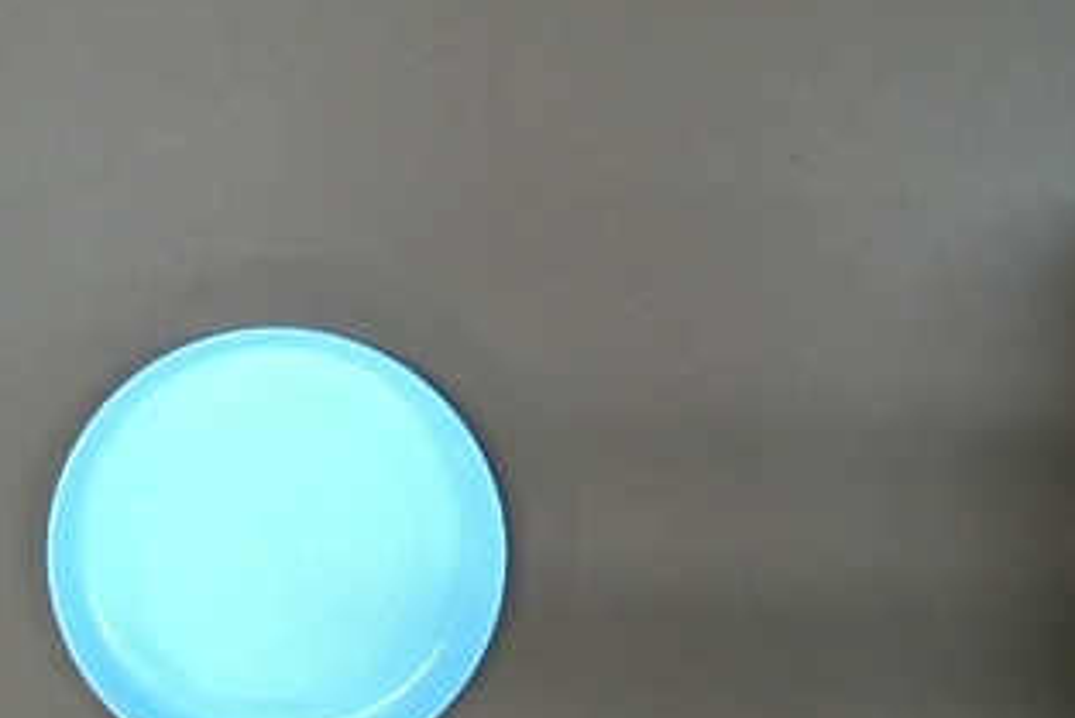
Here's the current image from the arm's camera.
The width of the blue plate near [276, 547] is 19cm.
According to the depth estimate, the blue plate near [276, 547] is 55cm from the camera.
